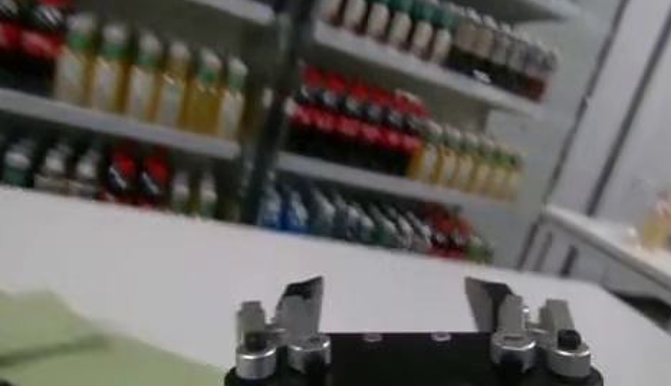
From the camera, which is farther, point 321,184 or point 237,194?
point 321,184

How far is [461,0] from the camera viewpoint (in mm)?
1620

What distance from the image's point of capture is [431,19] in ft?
4.483

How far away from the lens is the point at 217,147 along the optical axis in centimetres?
122.6

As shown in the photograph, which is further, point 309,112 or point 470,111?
point 470,111

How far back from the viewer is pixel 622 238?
4.359 ft

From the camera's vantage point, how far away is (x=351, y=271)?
1.821ft

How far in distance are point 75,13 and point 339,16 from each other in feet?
2.167

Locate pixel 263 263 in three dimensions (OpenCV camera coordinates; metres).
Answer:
(-0.075, 0.074, 0.512)

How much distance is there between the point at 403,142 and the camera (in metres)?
1.427

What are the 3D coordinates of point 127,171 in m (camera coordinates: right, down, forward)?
(-0.515, -0.055, 1.211)

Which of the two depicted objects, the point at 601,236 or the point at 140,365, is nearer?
the point at 140,365

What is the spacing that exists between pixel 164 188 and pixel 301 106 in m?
0.414

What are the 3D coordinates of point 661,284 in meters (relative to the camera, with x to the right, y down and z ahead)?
(0.792, 0.224, 1.100)

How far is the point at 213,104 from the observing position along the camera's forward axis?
1229 mm

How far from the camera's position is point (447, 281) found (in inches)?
24.32

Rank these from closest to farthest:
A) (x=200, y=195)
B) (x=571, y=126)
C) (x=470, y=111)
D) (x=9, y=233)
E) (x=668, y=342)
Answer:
(x=9, y=233) → (x=668, y=342) → (x=200, y=195) → (x=571, y=126) → (x=470, y=111)

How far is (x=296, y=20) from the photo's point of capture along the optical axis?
111.7cm

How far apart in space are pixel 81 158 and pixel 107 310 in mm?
1028

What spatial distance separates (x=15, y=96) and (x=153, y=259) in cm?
84.3

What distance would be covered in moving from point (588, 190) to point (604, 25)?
4.329 feet

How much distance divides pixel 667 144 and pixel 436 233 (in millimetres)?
2056

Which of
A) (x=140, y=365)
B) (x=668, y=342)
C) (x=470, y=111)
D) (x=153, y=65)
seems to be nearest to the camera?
(x=140, y=365)
